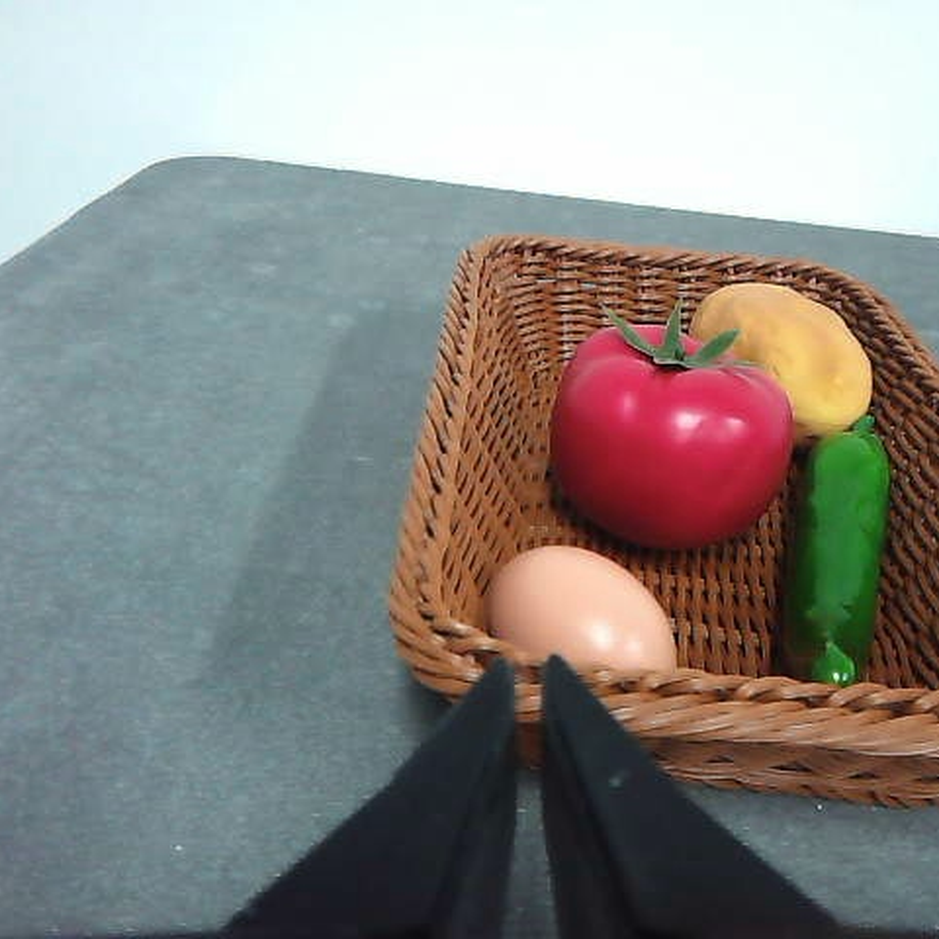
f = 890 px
Need the left-right offset of the brown wicker basket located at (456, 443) wrt the fingertips. (Unit: centimeters) Answer in JSON. Positive means right.
Answer:
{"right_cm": -2.3}
Work out how far the gripper fingertips are from the red tomato. (Unit: centimeters) Answer in JSON.
Answer:
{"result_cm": 17.2}
What is the distance that the fingertips are from the egg in centimeters? Answer in JSON.
Answer:
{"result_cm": 11.6}
What's the left-right separation from the fingertips to the green pepper in centimeters? Answer in JSON. Count right as positive.
Answer:
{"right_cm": 10.0}
After going 30 cm forward, am I still short of the brown wicker basket? Answer in JSON.
Answer:
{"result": false}
Horizontal alignment with the orange-yellow fruit requires moving which way, left or right? Answer in JSON.
Answer:
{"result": "right"}
